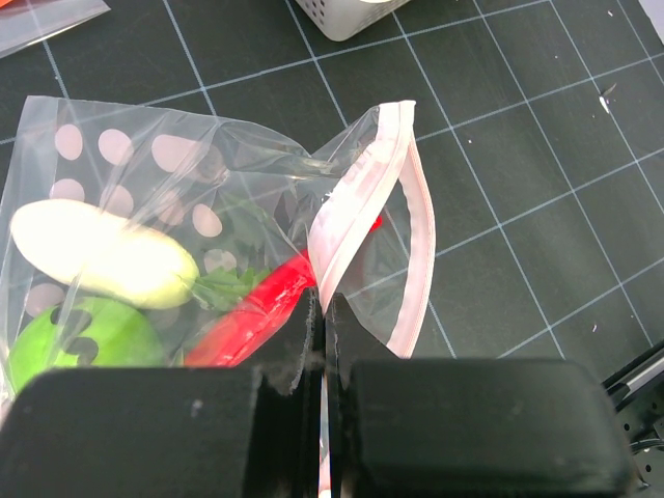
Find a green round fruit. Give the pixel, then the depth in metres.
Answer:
(73, 336), 0.265 metres

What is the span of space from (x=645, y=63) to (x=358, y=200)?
0.56 m

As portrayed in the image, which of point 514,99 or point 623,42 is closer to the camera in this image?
point 514,99

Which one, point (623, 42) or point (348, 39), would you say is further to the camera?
point (623, 42)

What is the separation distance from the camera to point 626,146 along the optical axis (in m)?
0.46

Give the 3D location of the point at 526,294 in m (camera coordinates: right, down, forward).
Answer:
(0.185, 0.041, 0.388)

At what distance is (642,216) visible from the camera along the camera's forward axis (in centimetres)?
44.6

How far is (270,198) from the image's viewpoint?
326 millimetres

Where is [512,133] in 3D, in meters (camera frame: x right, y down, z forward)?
(0.187, -0.123, 0.423)

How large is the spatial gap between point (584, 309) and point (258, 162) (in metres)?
0.34

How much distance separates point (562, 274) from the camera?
40.4 cm

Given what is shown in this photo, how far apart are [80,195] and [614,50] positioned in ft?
1.96

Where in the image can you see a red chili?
(250, 316)

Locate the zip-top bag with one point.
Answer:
[209, 198]

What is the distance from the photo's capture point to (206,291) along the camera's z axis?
301 mm

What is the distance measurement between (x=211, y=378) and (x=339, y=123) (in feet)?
1.20

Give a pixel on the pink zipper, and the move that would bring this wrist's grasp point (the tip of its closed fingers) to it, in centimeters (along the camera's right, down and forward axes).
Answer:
[363,198], offset (1.4, -3.7, -0.5)

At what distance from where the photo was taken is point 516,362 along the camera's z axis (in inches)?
1.35

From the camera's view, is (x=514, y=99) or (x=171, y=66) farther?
(x=514, y=99)

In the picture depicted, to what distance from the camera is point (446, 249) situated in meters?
0.38

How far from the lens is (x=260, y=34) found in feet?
1.23
